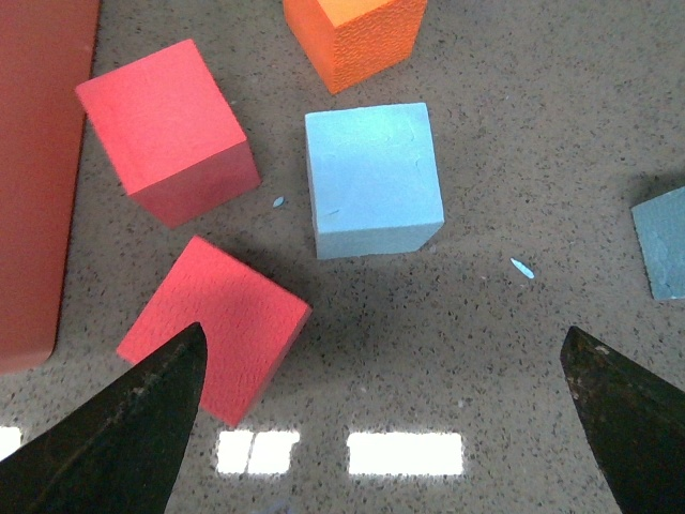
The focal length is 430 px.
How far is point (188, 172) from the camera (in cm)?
19.1
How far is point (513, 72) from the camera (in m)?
0.281
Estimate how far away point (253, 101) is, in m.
0.260
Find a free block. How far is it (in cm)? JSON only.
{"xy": [250, 318], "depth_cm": 17.7}
